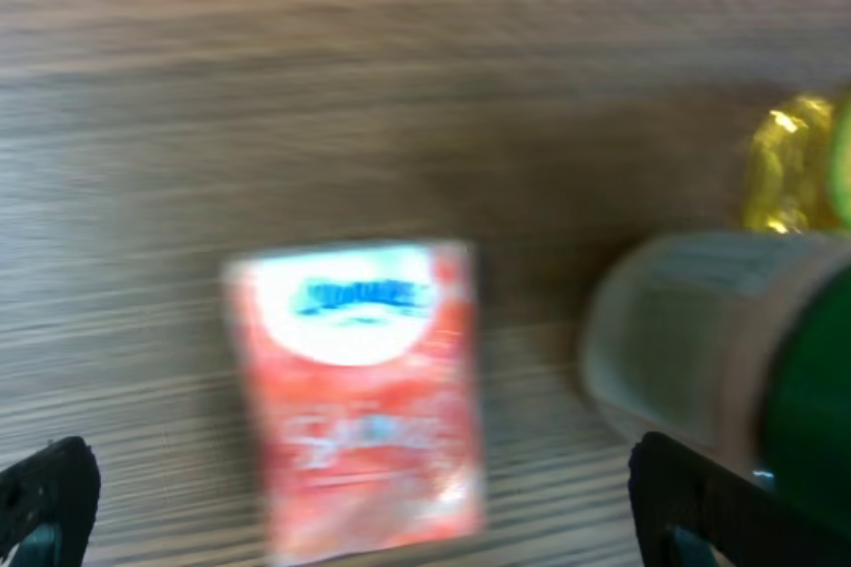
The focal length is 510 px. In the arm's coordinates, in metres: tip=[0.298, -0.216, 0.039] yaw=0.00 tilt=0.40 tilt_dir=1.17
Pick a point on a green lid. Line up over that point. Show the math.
Green lid: at (813, 449)
Where the gripper would land: (346, 425)
Error right in the picture ≈ 0.073 m
Error up in the picture ≈ 0.008 m, after correcting for the viewing angle (in raw pixels, the point is below the landing spot)
Picture right, in the arm's axes = (cos(yaw), sin(yaw)) = (cos(0.00), sin(0.00)) = (1.000, 0.000)
Picture up, in the arm's axes = (-sin(yaw), cos(yaw)) = (0.000, 1.000)
Move = error right * picture right + error up * picture up = 0.073 * (1.000, 0.000) + 0.008 * (0.000, 1.000) = (0.073, 0.008) m
Goal = tip + move = (0.298, -0.216) + (0.073, 0.008) = (0.371, -0.208) m
Length of the move = sqrt(0.073^2 + 0.008^2) = 0.073 m
Lined up already (within 0.02 m)? 0.073 >= 0.02, so no
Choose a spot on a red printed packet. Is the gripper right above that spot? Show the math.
Red printed packet: at (352, 314)
Where the gripper would land: (346, 425)
Error right in the picture ≈ 0.001 m
Error up in the picture ≈ 0.026 m
Picture right, in the arm's axes = (cos(yaw), sin(yaw)) = (cos(0.00), sin(0.00)) = (1.000, 0.000)
Picture up, in the arm's axes = (-sin(yaw), cos(yaw)) = (0.000, 1.000)
Move = error right * picture right + error up * picture up = 0.001 * (1.000, 0.000) + 0.026 * (0.000, 1.000) = (0.001, 0.026) m
Goal = tip + move = (0.298, -0.216) + (0.001, 0.026) = (0.299, -0.190) m
Length of the move = sqrt(0.001^2 + 0.026^2) = 0.026 m
Lined up (within 0.02 m)? 0.026 >= 0.02, so no
